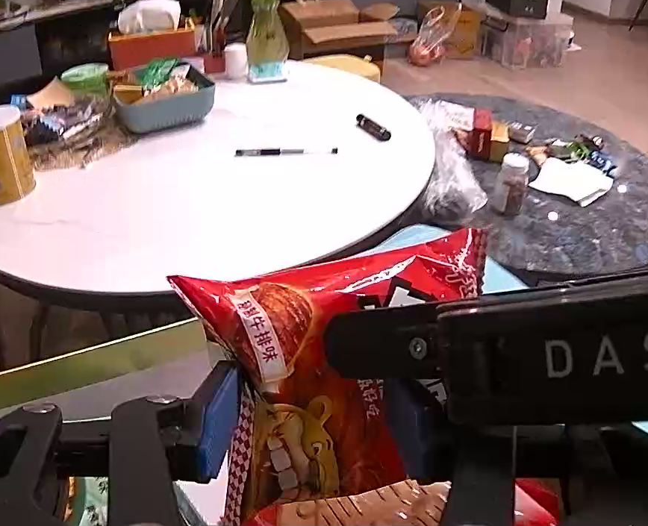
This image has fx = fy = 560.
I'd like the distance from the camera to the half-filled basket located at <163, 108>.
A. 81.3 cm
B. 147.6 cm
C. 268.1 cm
A
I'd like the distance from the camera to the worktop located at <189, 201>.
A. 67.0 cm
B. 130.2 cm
A
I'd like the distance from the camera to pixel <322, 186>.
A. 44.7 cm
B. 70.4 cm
B
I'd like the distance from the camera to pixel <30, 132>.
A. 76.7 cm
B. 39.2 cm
A
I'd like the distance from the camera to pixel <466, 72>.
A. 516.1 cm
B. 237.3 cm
B
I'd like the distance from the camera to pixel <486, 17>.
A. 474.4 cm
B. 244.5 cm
B
